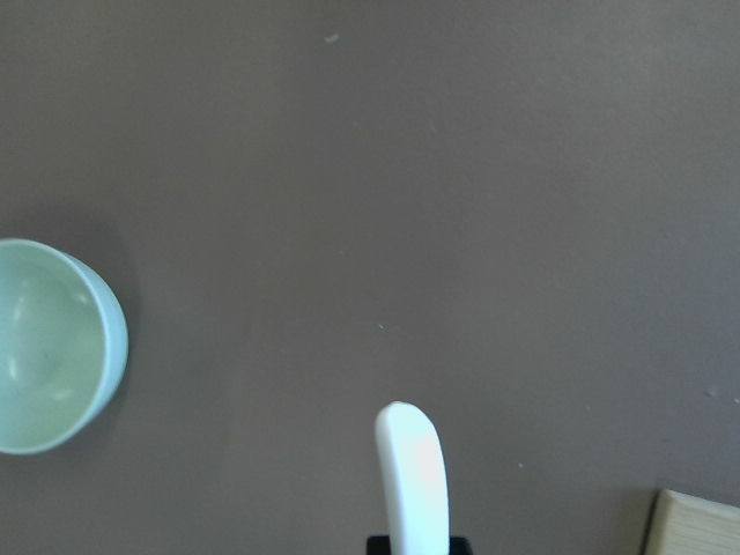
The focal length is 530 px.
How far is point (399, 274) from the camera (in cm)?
35.5
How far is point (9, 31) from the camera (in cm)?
40.0
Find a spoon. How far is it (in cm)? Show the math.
Location: (411, 473)
Edges: (382, 483), (445, 474)
Apparent span = sqrt((445 - 382)^2 + (483 - 474)^2) = 64 px
Physical span: about 1.6 cm
Distance = focal length * physical span / apparent span = 530 * 1.6 / 64 = 13.2 cm
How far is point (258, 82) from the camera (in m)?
0.371
